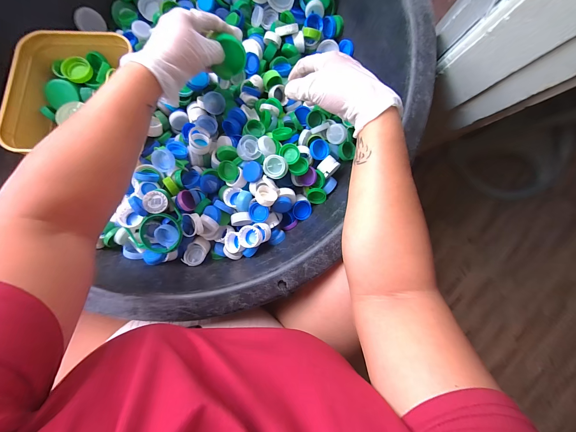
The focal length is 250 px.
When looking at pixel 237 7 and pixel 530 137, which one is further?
pixel 530 137

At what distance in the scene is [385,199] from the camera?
24.4 centimetres

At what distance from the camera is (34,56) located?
1.213 ft

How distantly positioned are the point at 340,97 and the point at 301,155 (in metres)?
0.133

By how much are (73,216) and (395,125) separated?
12.36 inches

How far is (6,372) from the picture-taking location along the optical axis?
0.131 meters

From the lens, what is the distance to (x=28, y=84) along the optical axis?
1.199ft

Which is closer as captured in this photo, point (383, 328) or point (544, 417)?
point (383, 328)

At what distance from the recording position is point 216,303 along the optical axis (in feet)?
0.977

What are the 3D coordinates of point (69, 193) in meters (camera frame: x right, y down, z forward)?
(-0.191, -0.020, 0.216)

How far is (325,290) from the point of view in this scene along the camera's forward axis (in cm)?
33.2

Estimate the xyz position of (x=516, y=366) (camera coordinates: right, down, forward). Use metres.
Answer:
(0.752, 0.494, 0.813)

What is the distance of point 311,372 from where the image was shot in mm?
221

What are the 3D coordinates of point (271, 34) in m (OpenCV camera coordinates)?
(-0.028, -0.311, 0.422)

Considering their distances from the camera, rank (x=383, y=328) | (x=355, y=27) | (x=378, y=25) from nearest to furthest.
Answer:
(x=383, y=328), (x=378, y=25), (x=355, y=27)

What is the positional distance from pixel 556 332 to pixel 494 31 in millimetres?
1051

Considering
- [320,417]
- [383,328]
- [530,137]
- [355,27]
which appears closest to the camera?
[320,417]

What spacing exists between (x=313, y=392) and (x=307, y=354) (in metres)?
0.041

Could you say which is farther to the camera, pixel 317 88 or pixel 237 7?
pixel 237 7

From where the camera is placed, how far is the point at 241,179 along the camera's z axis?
0.374 meters

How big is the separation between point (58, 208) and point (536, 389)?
4.331 feet

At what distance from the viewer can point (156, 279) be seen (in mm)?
330

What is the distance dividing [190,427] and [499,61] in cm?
44.4
